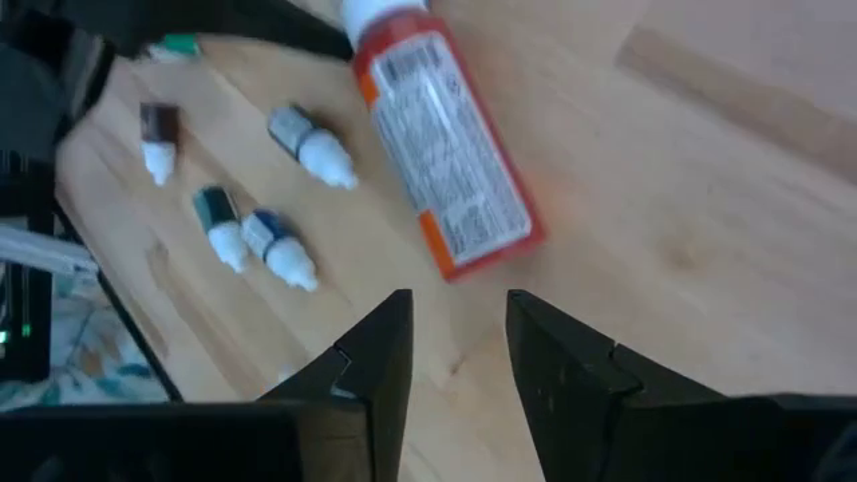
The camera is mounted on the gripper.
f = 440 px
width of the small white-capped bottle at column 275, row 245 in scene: 0.018 m.
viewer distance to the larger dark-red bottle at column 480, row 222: 0.117 m.
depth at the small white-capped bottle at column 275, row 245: 0.200 m.
